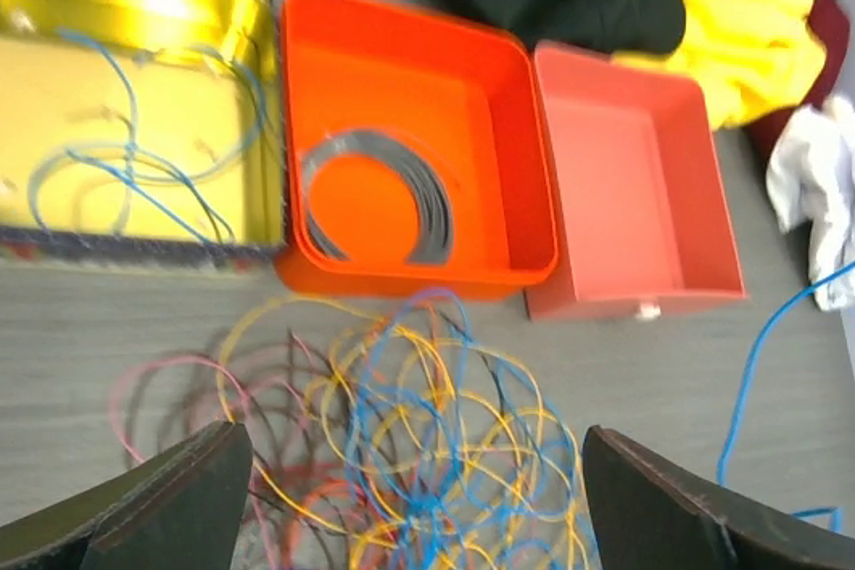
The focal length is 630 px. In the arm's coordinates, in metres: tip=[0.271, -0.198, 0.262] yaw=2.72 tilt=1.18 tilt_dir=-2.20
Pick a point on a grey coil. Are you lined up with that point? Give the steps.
Grey coil: at (361, 142)
Going straight down, the gripper lands at: (220, 496)
Gap right in the image: about 0.073 m
Gap up in the image: about 0.243 m
Image right, in the arm's axes = (cos(yaw), sin(yaw)) = (cos(2.72), sin(2.72)) = (-0.912, 0.409)
Image up, in the arm's axes = (-sin(yaw), cos(yaw)) = (-0.409, -0.912)
Move = gap right * image right + gap up * image up = 0.073 * (-0.912, 0.409) + 0.243 * (-0.409, -0.912) = (-0.166, -0.192) m
Target = tip + move = (0.271, -0.198) + (-0.166, -0.192) = (0.105, -0.390) m
Distance to move = sqrt((-0.166)^2 + (-0.192)^2) = 0.254 m
Lined up (within 0.02 m)? 0.254 >= 0.02, so no
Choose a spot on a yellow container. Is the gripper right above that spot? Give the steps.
Yellow container: at (100, 121)
Going straight down, the gripper lands at: (220, 496)
Gap right in the image: about -0.087 m
Gap up in the image: about 0.214 m
Image right, in the arm's axes = (cos(yaw), sin(yaw)) = (cos(2.72), sin(2.72)) = (-0.912, 0.409)
Image up, in the arm's axes = (-sin(yaw), cos(yaw)) = (-0.409, -0.912)
Move = gap right * image right + gap up * image up = -0.087 * (-0.912, 0.409) + 0.214 * (-0.409, -0.912) = (-0.008, -0.231) m
Target = tip + move = (0.271, -0.198) + (-0.008, -0.231) = (0.263, -0.429) m
Distance to move = sqrt((-0.008)^2 + (-0.231)^2) = 0.231 m
Lined up (within 0.02 m)? 0.231 >= 0.02, so no
